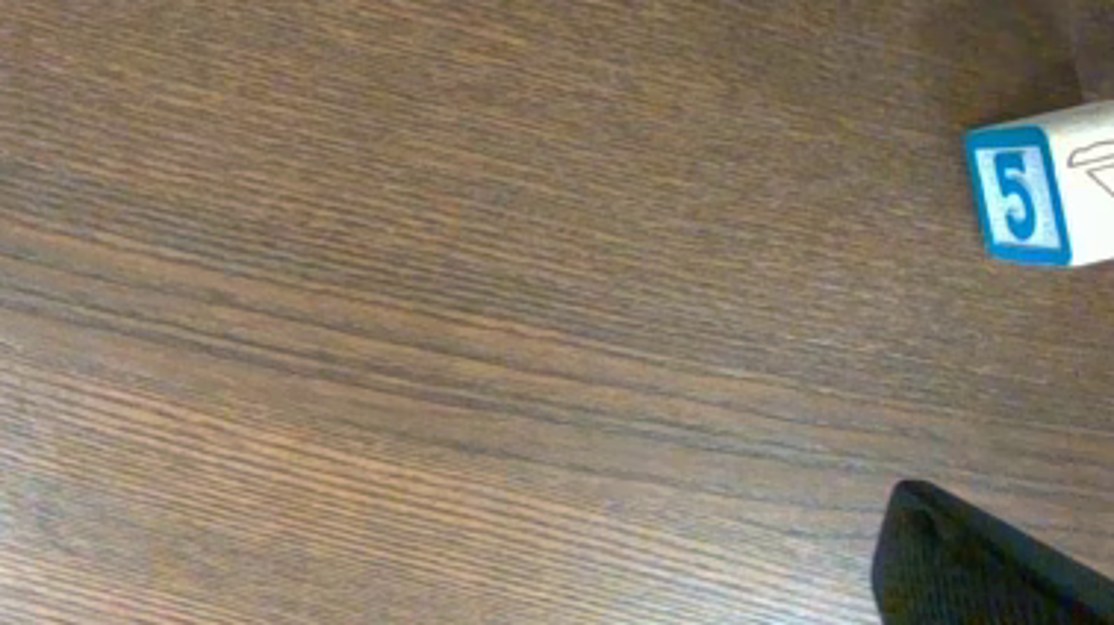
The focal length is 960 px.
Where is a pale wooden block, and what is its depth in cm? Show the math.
Pixel: (1091, 175)
Edges: (1075, 107), (1107, 257)
Span in the image = sqrt((1107 - 1075)**2 + (257 - 107)**2) = 153 px
True span ~ 3.1 cm
Distance from the camera = focal length * true span / span in the image = 960 * 3.1 / 153 = 19.5 cm
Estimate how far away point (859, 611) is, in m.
0.225
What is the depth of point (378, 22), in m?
0.224
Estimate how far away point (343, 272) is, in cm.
22.4
